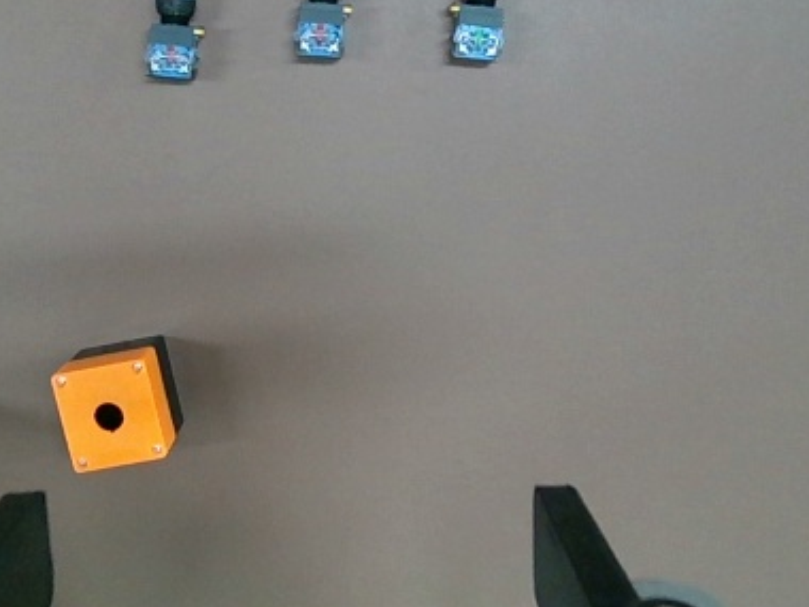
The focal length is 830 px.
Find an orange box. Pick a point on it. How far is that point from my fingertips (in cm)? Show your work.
Where the fingertips would meet: pixel (291, 503), depth ≈ 16.4 cm
Orange box: pixel (116, 392), depth ≈ 60.5 cm
Forward = object depth - fingertip depth = 60.5 - 16.4 = 44.1 cm
Right of the fingertips ≈ -15.8 cm
Down from the fingertips ≈ 8.0 cm
Straight-line distance = sqrt(forward^2 + right^2 + down^2) = sqrt(44.1^2 + (-15.8)^2 + 8.0^2) = 47.5 cm
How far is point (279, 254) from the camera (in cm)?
65.2
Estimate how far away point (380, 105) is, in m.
0.636
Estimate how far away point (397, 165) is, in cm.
64.1
